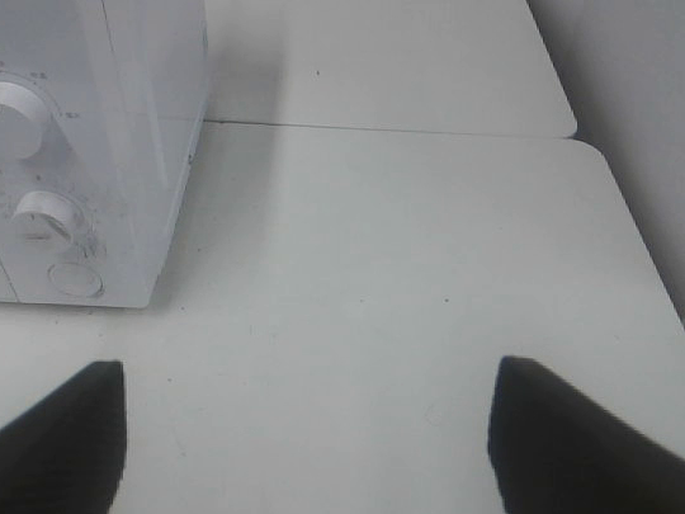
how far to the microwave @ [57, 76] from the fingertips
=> ~25.9 cm
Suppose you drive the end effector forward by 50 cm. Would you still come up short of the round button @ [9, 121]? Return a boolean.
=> False
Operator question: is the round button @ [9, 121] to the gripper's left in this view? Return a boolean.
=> True
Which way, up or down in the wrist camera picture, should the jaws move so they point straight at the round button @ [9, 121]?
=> Up
